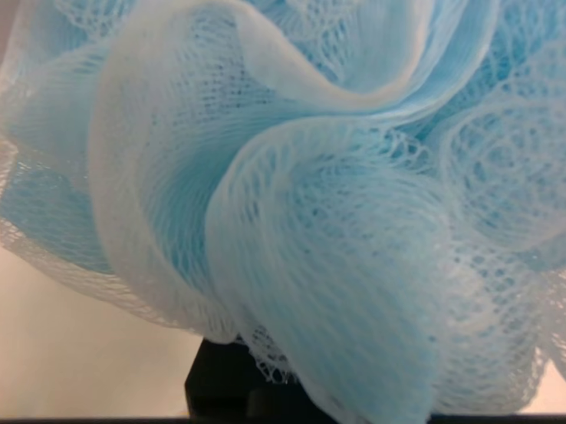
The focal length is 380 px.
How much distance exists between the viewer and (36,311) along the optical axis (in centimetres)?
31.0

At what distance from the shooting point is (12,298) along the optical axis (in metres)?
0.313

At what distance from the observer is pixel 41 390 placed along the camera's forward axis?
292 millimetres

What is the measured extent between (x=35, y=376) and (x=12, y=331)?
0.042m

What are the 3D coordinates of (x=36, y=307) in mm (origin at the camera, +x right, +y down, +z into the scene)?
(-204, 79, 310)

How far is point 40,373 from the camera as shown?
11.63 inches

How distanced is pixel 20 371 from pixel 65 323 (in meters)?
0.048

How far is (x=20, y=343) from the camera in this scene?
30.2cm

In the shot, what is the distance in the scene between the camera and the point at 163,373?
294mm

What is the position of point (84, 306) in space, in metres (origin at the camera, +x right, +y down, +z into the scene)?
(-0.164, 0.078, 0.310)

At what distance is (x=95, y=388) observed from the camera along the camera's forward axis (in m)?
0.291

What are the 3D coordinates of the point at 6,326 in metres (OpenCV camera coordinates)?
(-0.227, 0.094, 0.306)

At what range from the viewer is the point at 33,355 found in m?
0.299

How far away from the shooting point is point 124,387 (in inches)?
11.46
